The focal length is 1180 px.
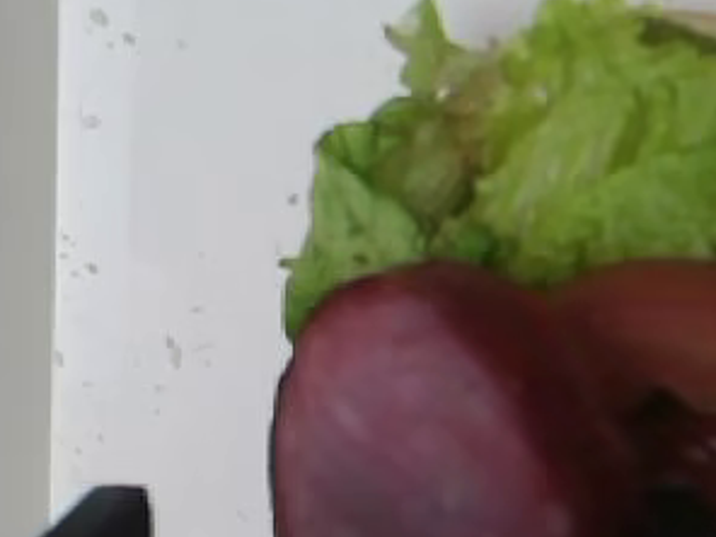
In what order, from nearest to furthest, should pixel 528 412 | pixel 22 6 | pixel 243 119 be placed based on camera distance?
pixel 528 412
pixel 243 119
pixel 22 6

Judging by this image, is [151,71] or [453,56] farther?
[151,71]

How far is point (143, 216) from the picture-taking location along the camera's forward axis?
23.0 cm

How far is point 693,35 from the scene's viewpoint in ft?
0.444

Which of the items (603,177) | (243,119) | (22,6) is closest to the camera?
(603,177)

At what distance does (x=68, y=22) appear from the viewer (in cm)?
23.7

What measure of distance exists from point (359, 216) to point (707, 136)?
1.73 inches

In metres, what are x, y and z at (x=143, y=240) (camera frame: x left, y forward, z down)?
(0.042, 0.232, -0.005)

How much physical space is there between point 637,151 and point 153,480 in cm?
13.9

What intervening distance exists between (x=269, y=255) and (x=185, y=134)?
0.029 meters

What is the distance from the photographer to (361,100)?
19.0cm

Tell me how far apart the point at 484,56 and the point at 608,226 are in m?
0.026

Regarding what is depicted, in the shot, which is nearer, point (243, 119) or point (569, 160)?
point (569, 160)

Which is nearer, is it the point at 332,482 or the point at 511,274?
the point at 332,482

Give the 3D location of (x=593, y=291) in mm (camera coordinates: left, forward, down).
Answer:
(-26, 128, 3)

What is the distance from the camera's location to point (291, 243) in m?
0.205

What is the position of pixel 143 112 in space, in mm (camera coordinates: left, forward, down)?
(41, 226, -30)

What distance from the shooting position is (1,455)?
0.258 m

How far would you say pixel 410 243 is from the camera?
0.147 m

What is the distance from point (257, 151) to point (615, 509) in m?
0.116

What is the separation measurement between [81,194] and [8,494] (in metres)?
0.069

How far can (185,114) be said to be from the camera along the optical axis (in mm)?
218

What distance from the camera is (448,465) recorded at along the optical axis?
0.358 feet
